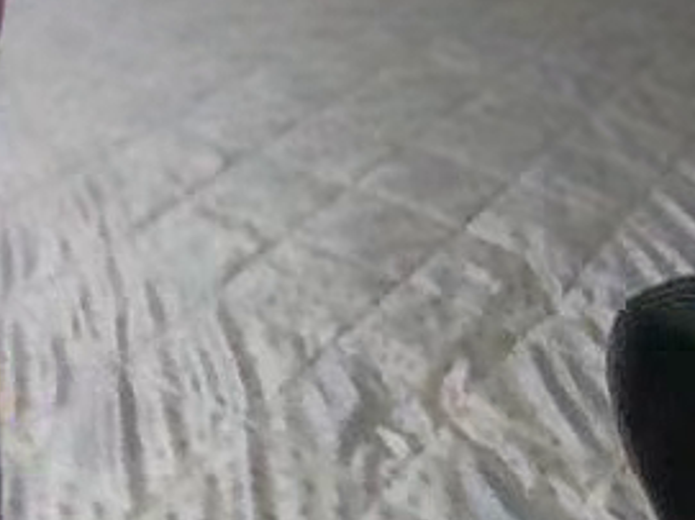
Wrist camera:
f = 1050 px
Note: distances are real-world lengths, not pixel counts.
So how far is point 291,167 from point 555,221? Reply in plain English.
The estimated distance from point 555,221 to point 291,167 is 21.6 cm.
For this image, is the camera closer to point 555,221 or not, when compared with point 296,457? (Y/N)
N
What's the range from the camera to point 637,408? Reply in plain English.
The distance from the camera to point 637,408 comes out to 10.2 cm.
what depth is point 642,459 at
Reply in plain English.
Measured from the camera, point 642,459 is 10.2 cm away.
